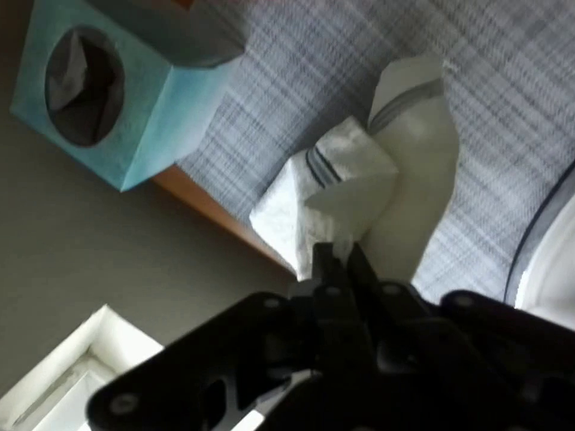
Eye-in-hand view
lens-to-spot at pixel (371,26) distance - 14.4 in.
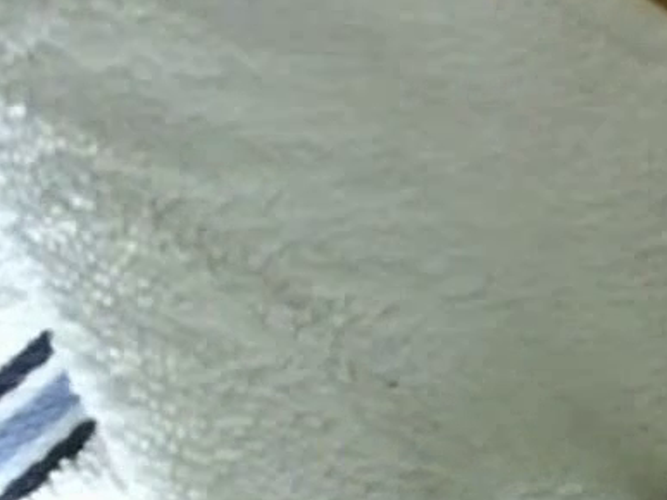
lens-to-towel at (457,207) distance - 6.4 in.
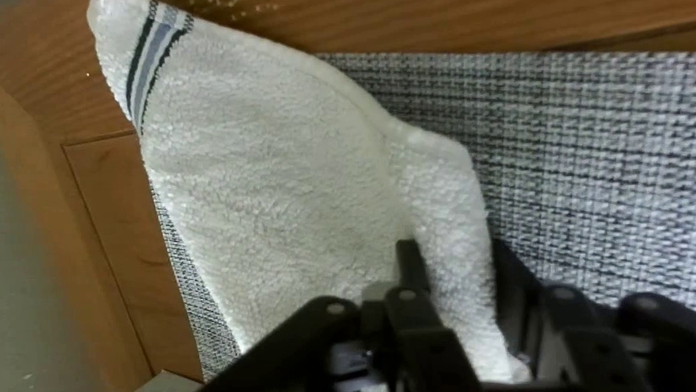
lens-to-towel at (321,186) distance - 6.9 in.
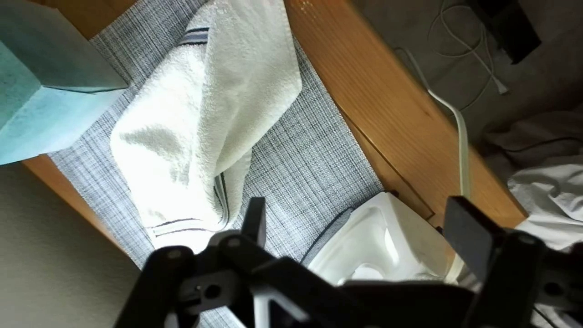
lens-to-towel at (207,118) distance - 13.1 in.
